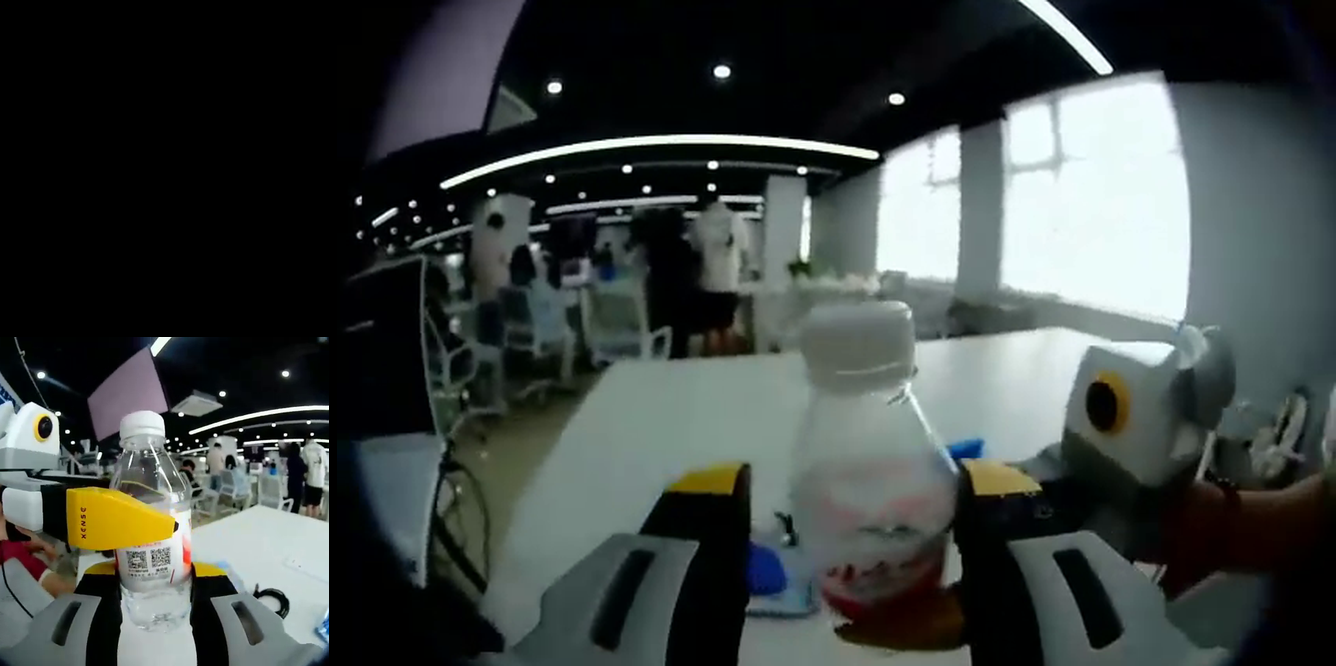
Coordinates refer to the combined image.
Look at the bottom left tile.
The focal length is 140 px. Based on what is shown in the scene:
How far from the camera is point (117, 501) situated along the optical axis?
5.9cm

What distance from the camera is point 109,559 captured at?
462 mm

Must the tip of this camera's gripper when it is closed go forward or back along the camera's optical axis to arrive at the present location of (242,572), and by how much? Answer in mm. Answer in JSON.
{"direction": "forward", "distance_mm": 217}

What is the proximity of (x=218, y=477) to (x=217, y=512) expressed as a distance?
2.503 ft

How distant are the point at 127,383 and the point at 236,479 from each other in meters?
2.510

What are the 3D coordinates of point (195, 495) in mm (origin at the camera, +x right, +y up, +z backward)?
(597, 110, -2737)

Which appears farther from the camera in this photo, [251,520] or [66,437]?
[66,437]

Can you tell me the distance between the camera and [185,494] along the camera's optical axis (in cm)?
8.9

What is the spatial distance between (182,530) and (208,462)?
11.604ft

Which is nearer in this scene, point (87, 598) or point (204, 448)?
point (87, 598)

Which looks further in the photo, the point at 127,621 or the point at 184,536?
the point at 127,621

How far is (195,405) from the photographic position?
2.702 metres

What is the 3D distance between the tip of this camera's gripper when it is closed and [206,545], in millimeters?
449

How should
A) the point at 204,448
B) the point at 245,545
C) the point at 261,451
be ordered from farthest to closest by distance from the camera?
the point at 204,448 > the point at 261,451 > the point at 245,545

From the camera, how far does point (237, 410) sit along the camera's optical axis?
3.128 metres

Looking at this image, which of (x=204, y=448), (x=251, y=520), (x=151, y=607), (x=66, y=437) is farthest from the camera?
(x=204, y=448)

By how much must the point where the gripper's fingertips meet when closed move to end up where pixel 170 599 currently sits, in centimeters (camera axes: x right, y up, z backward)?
(0.1, -1.4, 4.6)

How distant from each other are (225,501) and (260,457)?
134.5 centimetres

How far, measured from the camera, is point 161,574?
0.263 ft

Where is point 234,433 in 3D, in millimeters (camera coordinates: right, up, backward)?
(2746, 2570, -4705)

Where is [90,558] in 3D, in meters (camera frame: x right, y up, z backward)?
(-0.272, -0.215, -0.458)

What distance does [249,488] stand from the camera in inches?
106.91

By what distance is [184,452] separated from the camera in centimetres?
509.2

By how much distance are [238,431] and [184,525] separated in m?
5.987

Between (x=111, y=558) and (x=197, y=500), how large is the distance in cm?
239.8

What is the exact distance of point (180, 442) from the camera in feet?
16.613

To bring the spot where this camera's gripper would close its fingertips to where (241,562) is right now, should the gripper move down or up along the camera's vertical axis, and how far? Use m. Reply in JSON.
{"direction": "down", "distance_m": 0.142}
